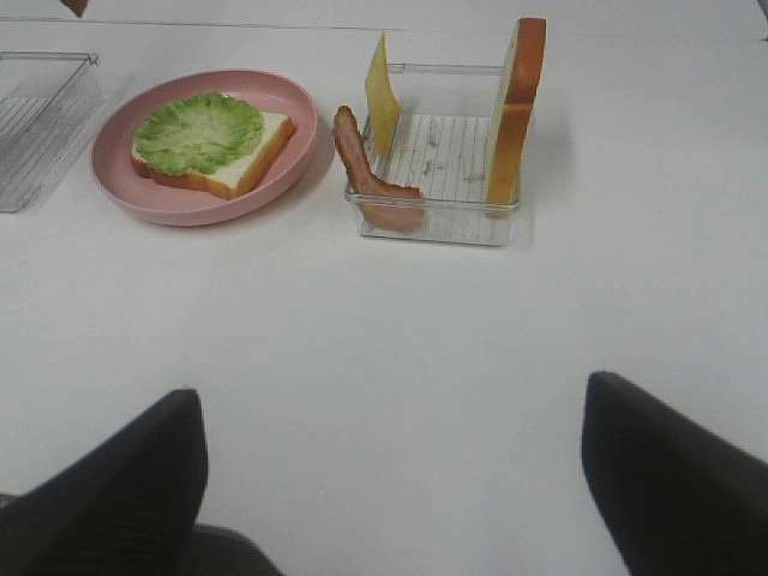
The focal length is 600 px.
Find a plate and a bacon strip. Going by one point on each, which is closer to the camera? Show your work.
Plate: pixel (156, 203), depth ~ 52.3 cm
Bacon strip: pixel (401, 219), depth ~ 46.6 cm
Depths: 46.6 < 52.3
Closer: bacon strip
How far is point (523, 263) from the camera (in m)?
0.463
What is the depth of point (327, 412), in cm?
39.0
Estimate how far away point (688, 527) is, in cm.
8.4
